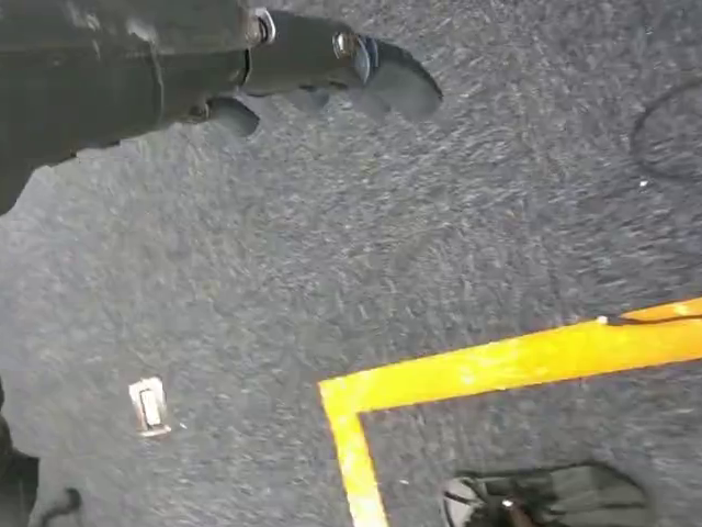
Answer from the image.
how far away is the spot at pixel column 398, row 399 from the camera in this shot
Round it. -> Roughly 25 inches
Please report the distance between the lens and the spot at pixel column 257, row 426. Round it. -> Roughly 31 inches
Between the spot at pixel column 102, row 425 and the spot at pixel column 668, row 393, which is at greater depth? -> The spot at pixel column 102, row 425
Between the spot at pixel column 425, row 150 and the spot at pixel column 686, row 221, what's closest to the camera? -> The spot at pixel column 686, row 221
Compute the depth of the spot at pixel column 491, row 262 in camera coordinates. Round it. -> Roughly 22 inches
